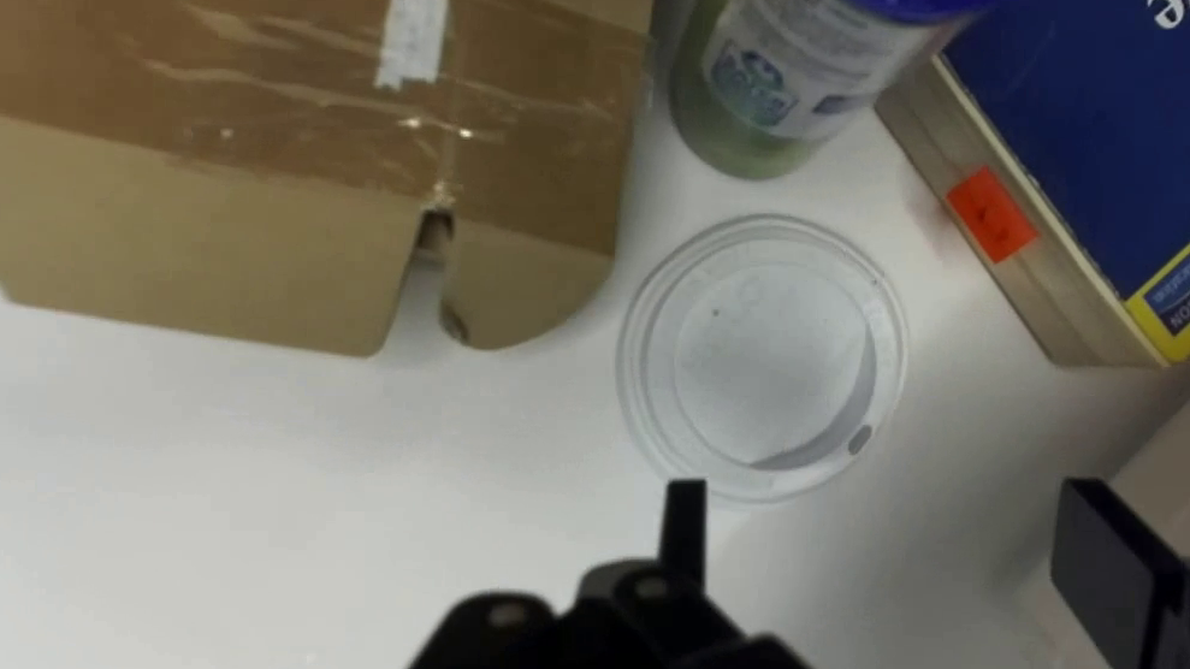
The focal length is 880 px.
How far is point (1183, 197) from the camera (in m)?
0.255
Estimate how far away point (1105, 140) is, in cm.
25.2
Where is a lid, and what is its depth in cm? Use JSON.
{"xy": [770, 351], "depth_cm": 27.9}
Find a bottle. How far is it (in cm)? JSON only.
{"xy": [783, 64], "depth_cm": 19.0}
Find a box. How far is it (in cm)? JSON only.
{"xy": [519, 148], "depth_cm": 20.8}
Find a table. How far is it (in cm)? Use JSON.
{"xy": [243, 508], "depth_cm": 25.7}
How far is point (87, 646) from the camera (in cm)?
25.5
